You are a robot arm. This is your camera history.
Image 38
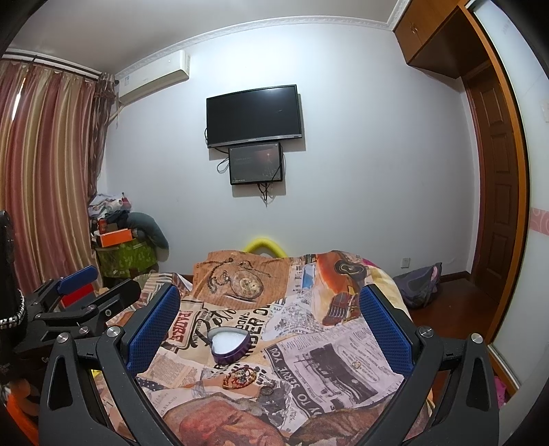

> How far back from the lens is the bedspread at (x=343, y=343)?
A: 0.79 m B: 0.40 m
B
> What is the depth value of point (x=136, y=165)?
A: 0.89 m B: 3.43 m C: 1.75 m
C
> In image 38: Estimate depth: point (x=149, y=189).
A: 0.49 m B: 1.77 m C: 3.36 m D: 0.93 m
B
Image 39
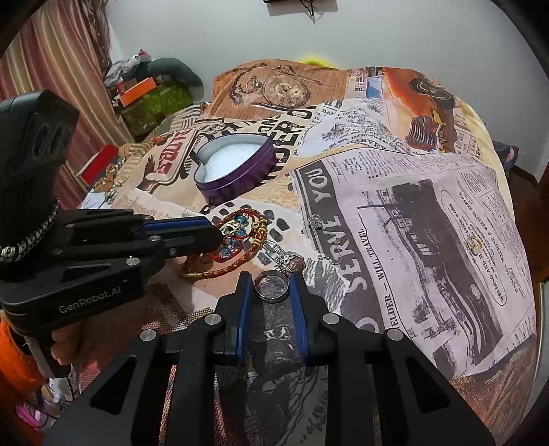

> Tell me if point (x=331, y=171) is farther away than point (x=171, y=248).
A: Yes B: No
A
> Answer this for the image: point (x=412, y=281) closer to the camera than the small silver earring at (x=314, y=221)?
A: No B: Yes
B
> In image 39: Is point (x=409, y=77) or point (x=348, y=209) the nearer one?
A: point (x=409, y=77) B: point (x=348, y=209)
B
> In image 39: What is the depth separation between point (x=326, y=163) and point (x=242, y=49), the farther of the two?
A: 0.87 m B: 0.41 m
A
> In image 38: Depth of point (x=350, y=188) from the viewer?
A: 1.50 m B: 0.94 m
A
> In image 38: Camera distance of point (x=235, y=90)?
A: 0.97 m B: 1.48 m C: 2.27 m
B
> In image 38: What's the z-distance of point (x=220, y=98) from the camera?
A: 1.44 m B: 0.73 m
A
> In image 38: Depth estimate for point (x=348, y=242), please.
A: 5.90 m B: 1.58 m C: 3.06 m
B
